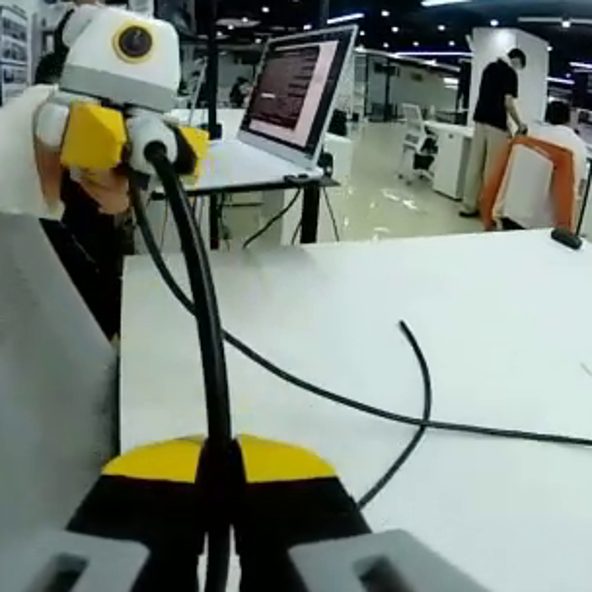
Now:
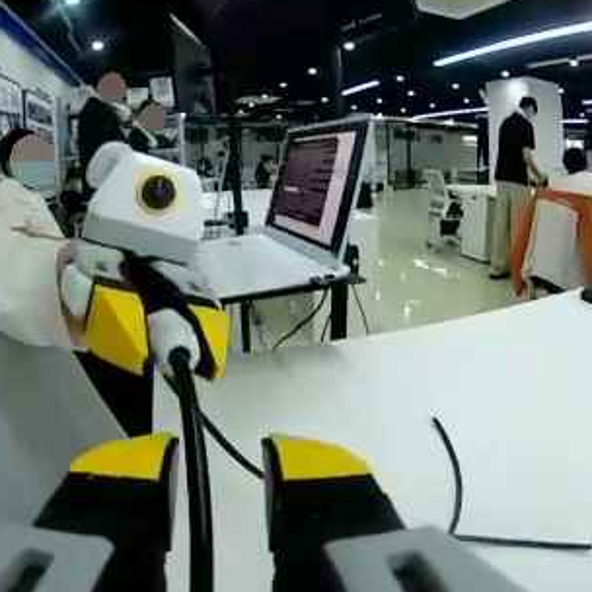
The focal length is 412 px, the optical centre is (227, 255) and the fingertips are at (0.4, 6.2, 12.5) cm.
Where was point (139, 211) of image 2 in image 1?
[115, 59]
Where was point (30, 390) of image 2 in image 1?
out of view
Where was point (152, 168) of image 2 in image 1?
[130, 19]
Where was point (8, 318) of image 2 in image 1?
out of view
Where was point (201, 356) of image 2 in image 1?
[178, 154]
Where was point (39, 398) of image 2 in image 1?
[8, 273]
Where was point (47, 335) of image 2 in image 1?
[19, 201]
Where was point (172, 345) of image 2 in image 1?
[149, 138]
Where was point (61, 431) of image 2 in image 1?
[29, 310]
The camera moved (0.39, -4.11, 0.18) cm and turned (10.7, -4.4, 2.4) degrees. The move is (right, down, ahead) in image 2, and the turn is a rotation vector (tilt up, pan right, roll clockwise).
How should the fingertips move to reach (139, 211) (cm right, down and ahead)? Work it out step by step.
Same point in image 1: (115, 59)
Lens distortion: too large to triangulate
Depth by eye: about 25.7 cm
Right of the camera = (x - centre x) * depth / focal length = (139 - 227) * 25.7 / 412 = -5.5 cm
Down from the camera = (y - centre y) * depth / focal length = (211 - 255) * 25.7 / 412 = -2.7 cm
Offset = (right, down, depth) - fingertips = (-5.5, -2.7, 25.7) - (0.4, 6.2, 12.5) = (-5.9, -8.9, 13.2) cm
Between the fingers? no
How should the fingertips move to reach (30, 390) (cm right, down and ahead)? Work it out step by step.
Same point in image 1: out of view, so can't triangulate
Depth by eye: about 31.1 cm
Right of the camera: about -16.9 cm
Down from the camera: about 11.6 cm
Offset = (right, down, depth) - fingertips = (-16.9, 11.6, 31.1) - (0.4, 6.2, 12.5) = (-17.3, 5.4, 18.6) cm
Between the fingers? no
